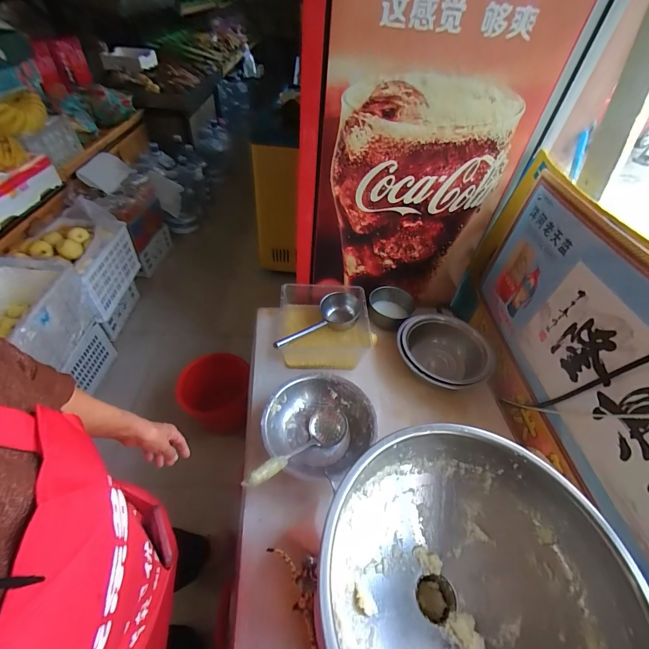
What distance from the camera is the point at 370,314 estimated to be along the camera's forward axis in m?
1.253

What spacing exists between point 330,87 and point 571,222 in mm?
731

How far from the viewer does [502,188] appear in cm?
106.1

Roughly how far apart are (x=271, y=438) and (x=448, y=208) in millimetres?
917

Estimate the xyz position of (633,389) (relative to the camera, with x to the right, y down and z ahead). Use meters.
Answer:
(0.674, 0.142, 0.717)

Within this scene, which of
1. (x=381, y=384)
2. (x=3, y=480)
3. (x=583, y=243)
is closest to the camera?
(x=3, y=480)

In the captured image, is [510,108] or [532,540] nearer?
[532,540]

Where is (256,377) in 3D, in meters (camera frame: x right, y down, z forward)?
(-0.221, 0.170, 1.065)

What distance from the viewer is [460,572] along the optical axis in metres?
0.347

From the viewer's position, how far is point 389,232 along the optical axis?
3.729 feet

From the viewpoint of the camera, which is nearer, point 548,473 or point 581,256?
point 548,473

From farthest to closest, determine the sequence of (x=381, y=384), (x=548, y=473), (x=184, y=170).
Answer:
(x=184, y=170) > (x=381, y=384) > (x=548, y=473)

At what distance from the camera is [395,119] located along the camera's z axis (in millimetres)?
911

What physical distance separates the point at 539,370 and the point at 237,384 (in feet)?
3.464

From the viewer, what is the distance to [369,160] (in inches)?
38.67

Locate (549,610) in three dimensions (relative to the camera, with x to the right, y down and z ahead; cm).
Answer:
(21.1, 26.8, 30.8)

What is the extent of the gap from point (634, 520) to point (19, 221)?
7.545ft

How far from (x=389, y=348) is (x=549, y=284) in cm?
52.9

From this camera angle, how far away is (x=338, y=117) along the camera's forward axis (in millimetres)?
893

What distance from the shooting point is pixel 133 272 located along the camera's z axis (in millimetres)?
1885

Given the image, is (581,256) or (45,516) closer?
(45,516)

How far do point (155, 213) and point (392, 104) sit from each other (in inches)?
61.69

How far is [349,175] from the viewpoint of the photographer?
1.012 meters
